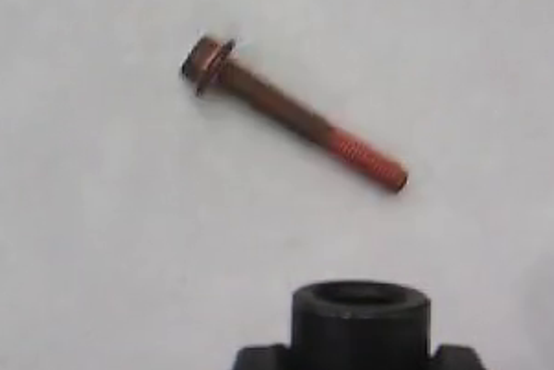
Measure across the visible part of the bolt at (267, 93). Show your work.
True size ≈ 7.3 cm
Endpoints: (188, 53), (402, 164)
Size in the image = √((402 - 188)² + (164 - 53)²) = 241 px
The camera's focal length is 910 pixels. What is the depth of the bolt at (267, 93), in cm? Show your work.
Distance = focal length × true size / size in the image = 910 × 7.3 / 241 = 27.6 cm
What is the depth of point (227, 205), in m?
0.276
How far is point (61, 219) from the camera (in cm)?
27.2
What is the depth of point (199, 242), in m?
0.275
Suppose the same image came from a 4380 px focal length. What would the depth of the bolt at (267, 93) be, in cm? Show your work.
Distance = focal length × true size / size in the image = 4380 × 7.3 / 241 = 132.7 cm
